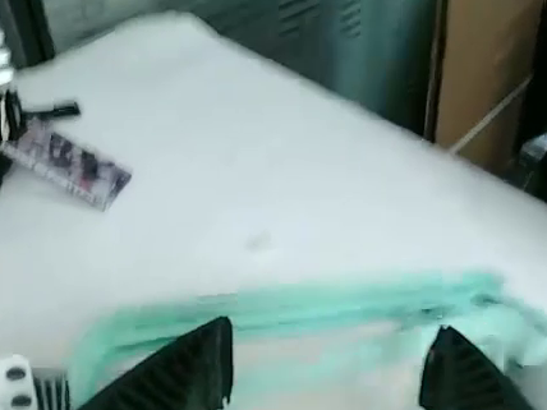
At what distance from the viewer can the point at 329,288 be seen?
45.4 centimetres

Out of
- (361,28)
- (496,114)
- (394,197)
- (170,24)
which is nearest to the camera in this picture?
(394,197)

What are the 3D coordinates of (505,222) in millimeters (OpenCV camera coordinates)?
(204, 16, 510)

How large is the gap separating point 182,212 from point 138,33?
1.116 feet

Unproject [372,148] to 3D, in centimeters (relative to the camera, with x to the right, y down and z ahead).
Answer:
(10.0, -5.6, 58.4)

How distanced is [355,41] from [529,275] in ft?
2.538

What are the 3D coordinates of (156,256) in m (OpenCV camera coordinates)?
(-0.097, 0.042, 0.475)

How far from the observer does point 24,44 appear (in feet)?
2.191

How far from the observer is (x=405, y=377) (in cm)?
39.6

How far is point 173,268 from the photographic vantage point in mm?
465

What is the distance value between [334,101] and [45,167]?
314 mm

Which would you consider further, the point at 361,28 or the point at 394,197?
the point at 361,28

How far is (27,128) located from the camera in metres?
0.499

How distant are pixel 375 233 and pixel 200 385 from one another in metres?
0.399

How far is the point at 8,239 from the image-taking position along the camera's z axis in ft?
1.588

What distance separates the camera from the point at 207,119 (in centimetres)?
61.9

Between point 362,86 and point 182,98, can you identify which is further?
point 362,86

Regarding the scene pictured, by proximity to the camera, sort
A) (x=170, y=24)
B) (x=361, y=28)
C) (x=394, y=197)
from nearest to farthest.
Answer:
(x=394, y=197), (x=170, y=24), (x=361, y=28)

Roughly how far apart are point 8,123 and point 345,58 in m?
0.788

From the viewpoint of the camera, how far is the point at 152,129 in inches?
23.75

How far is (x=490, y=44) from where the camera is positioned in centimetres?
137.1

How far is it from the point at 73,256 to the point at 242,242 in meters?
0.139

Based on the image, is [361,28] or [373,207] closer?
[373,207]
